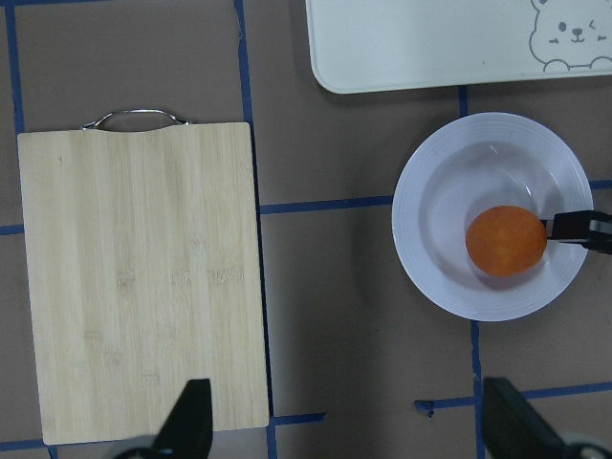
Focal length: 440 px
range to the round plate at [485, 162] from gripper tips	40.1 cm
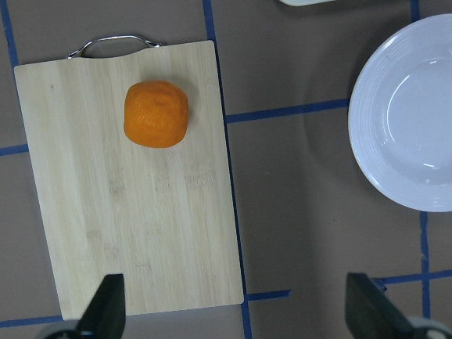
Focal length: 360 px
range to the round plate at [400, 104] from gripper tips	37.2 cm
